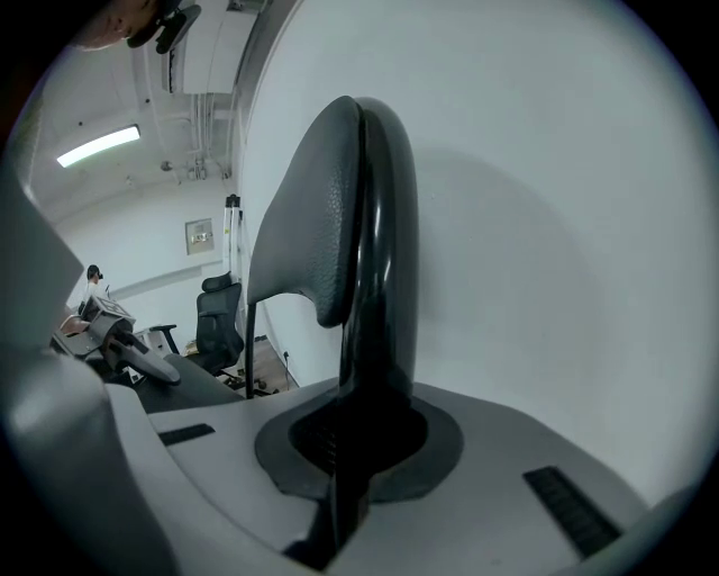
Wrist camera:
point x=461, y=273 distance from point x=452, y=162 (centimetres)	11.8
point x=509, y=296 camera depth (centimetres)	13.5
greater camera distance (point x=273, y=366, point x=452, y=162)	point x=273, y=366
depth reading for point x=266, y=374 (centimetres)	151.8
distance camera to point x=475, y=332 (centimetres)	17.1
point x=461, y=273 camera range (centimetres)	17.0
